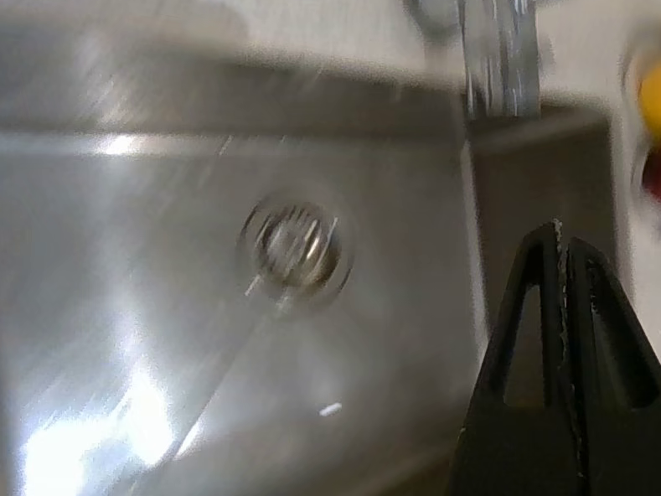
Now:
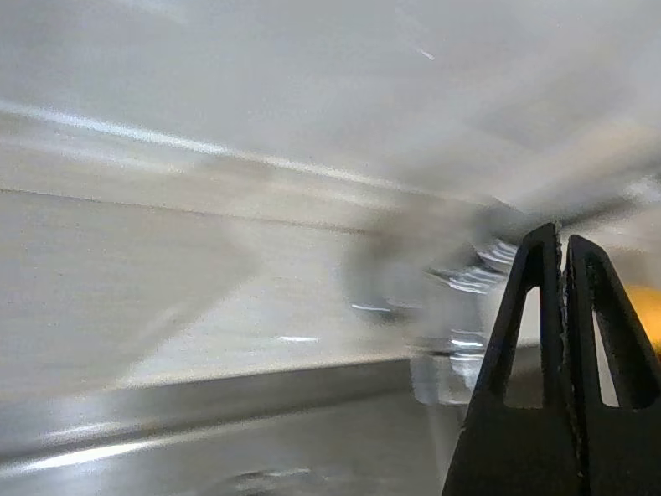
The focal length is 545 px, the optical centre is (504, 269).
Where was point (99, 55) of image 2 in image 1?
out of view
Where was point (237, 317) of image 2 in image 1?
out of view
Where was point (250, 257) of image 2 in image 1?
out of view
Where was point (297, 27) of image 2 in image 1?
out of view
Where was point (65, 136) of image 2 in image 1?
out of view
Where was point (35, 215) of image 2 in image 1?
out of view
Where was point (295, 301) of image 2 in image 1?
out of view
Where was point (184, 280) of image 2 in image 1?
out of view
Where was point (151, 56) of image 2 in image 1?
out of view
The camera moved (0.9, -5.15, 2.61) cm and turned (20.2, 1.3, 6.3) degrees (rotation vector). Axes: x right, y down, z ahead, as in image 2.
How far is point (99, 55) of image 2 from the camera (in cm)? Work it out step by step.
In image 1: out of view, so can't triangulate
Estimated depth ≈ 19.9 cm
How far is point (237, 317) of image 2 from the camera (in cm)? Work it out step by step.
In image 1: out of view, so can't triangulate
Estimated depth ≈ 29.7 cm
